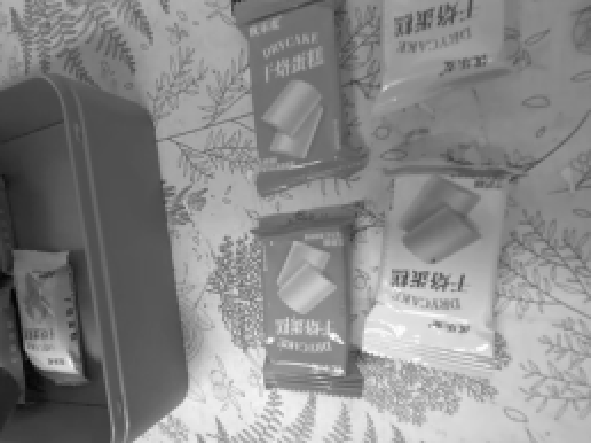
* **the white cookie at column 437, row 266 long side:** 8cm.
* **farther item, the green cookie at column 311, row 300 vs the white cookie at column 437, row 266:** The green cookie.
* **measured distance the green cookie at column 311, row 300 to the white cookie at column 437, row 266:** 6cm.
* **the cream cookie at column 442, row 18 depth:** 14cm.
